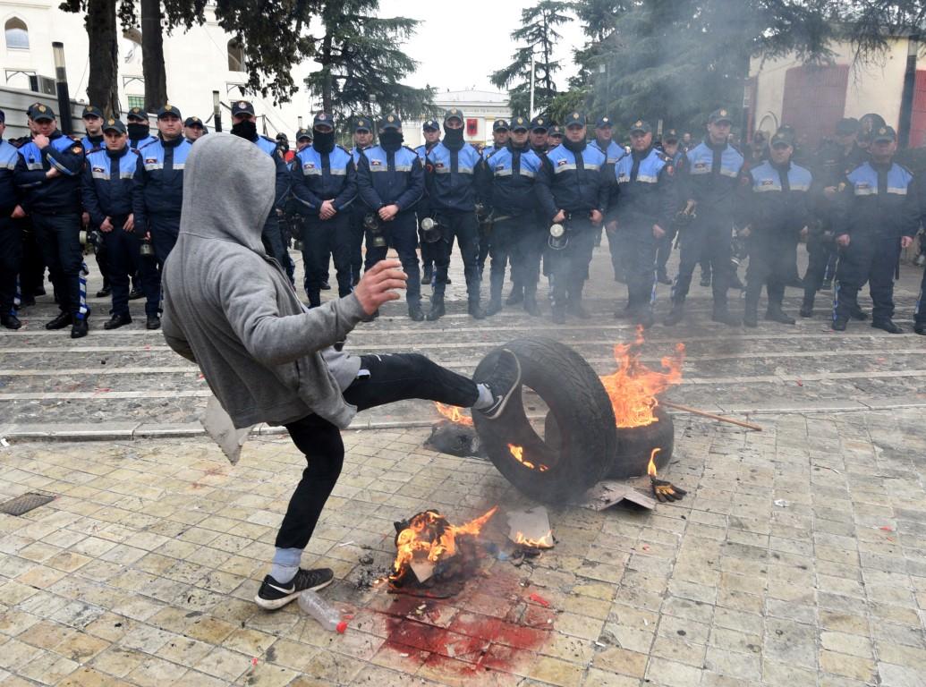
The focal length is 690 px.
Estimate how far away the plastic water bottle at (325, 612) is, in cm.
307.8
